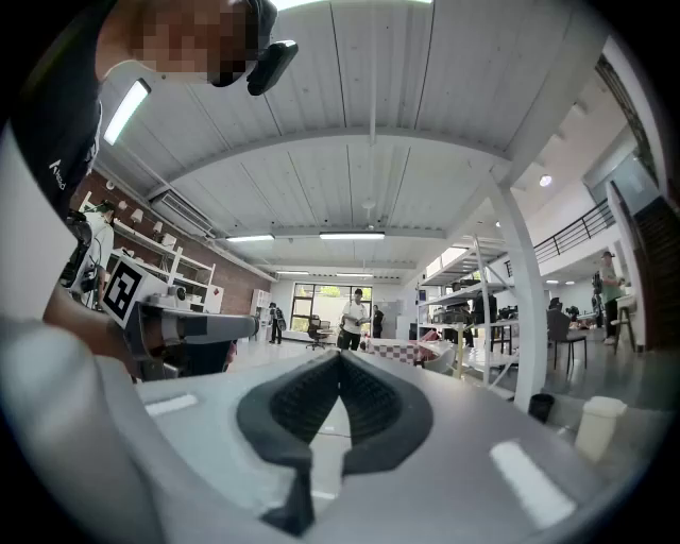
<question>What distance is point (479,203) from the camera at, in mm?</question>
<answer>Point (479,203) sits about 1875 millimeters away.</answer>
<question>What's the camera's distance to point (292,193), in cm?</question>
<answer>About 249.4 centimeters from the camera.</answer>
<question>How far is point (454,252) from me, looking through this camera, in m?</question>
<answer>About 6.763 meters.</answer>
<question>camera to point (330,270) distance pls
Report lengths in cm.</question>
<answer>539.5 centimeters or so.</answer>
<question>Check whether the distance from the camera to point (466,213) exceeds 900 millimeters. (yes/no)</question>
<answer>Yes.</answer>
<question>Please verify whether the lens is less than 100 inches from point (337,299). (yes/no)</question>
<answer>No.</answer>
